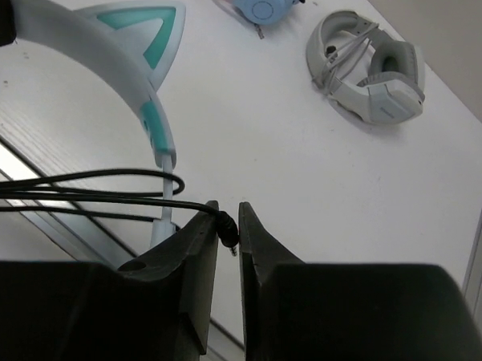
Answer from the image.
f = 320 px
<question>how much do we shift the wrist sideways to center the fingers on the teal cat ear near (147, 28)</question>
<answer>Something like 38 mm left.</answer>
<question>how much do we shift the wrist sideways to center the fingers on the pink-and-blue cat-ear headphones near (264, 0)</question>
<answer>Something like 38 mm right.</answer>
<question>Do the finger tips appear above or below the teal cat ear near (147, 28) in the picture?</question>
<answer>The finger tips appear below the teal cat ear near (147, 28) in the picture.</answer>
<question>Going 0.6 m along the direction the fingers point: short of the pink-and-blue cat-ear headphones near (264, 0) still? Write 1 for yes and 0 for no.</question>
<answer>0</answer>
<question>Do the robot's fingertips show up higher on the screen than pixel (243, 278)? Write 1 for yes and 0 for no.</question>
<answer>1.</answer>
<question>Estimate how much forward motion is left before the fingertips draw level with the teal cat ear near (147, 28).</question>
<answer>Still 63 mm.</answer>
